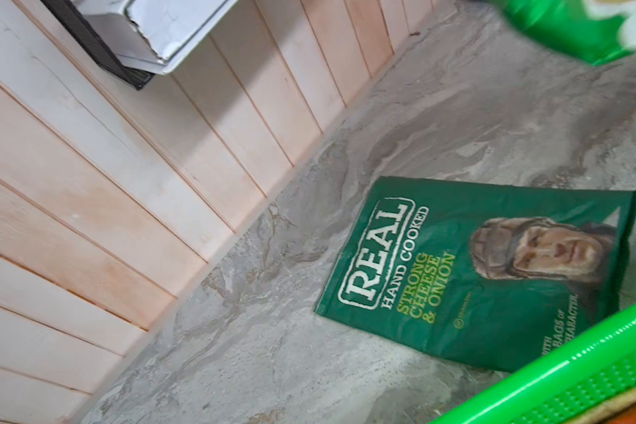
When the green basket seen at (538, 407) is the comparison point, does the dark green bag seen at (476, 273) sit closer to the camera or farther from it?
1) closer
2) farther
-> 2)
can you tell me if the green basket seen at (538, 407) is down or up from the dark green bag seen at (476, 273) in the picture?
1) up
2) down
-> 2)
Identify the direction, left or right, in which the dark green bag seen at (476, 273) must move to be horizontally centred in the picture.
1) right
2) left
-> 2)
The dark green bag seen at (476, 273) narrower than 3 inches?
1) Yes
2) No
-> 2)
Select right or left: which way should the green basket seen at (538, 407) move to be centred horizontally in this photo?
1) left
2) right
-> 1)
